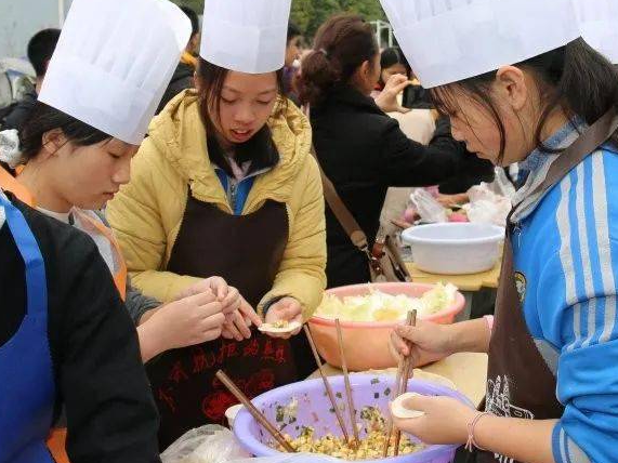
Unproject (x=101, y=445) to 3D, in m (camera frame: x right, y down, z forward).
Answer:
(-0.30, 0.31, 1.33)

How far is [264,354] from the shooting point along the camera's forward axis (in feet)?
8.29

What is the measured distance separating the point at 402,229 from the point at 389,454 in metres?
3.12

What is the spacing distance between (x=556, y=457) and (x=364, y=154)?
2353mm

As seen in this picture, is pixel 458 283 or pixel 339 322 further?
pixel 458 283

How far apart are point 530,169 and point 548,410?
1.29ft

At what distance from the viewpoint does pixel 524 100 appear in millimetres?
1429

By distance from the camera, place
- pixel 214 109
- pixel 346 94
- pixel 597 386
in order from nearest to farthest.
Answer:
pixel 597 386 → pixel 214 109 → pixel 346 94

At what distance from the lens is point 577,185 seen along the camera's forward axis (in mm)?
1350

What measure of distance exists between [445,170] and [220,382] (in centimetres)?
185

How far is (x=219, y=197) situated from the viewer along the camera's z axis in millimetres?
2489

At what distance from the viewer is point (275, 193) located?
258cm

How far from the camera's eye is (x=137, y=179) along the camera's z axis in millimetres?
2466

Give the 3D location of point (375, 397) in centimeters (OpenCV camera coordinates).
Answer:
(16, 41, 222)

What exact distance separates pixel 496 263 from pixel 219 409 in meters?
2.03

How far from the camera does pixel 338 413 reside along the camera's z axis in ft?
6.98

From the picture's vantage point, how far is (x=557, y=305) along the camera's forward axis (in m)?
1.31

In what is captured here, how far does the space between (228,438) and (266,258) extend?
2.39 feet

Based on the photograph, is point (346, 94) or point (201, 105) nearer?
point (201, 105)

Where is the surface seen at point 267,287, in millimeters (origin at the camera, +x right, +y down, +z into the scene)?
(-121, 165, 2691)

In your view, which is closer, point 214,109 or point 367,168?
point 214,109

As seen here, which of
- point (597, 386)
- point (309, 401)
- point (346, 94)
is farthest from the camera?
point (346, 94)

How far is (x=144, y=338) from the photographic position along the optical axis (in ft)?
6.54
